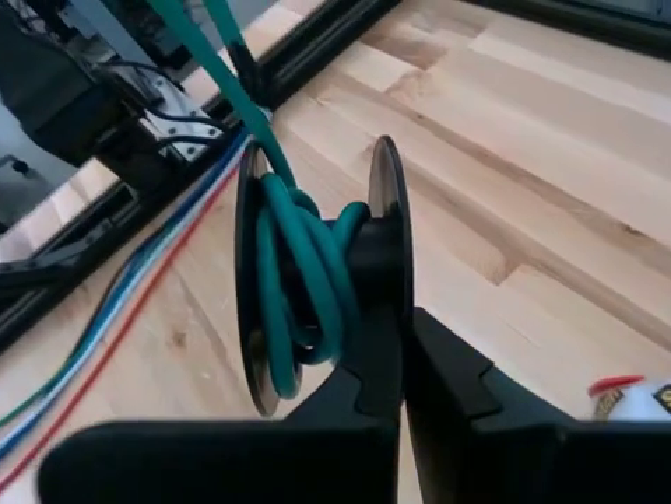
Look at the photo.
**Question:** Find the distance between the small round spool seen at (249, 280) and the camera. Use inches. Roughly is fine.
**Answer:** Approximately 4 inches.

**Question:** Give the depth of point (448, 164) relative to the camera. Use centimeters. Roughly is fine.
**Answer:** Approximately 37 centimeters.

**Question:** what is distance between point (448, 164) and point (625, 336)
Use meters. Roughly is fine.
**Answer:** Approximately 0.19 meters.

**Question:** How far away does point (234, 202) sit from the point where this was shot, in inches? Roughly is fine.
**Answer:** 18 inches, roughly.

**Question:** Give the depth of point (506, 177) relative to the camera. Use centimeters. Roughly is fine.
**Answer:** The camera is 34 centimeters from point (506, 177).

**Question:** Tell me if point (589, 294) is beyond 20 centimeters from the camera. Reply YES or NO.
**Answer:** YES

